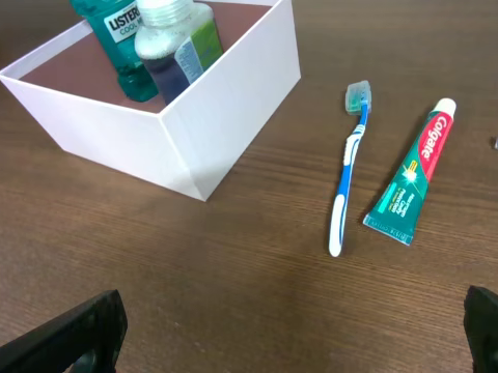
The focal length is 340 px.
If the camera pans left, does the teal bottle at (113, 17) leave the frame later or earlier than whatever is at the centre right now?
Answer:
Later.
If a reach ended at the toothbrush at (359, 93) instead of the teal bottle at (113, 17), which way must the arm go to fix it, right or left?
Answer:
Left.
